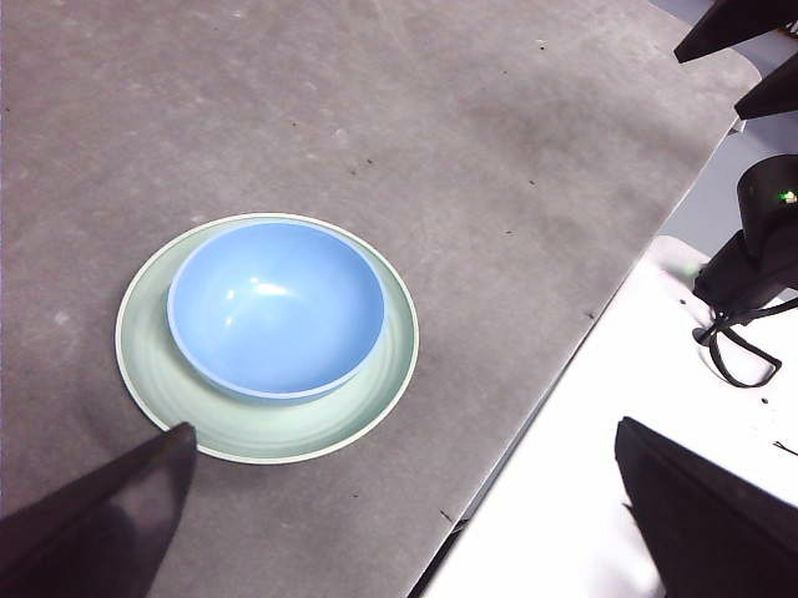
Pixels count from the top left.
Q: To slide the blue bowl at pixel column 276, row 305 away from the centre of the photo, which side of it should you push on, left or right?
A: right
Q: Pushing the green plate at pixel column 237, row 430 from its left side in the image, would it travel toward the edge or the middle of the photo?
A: the middle
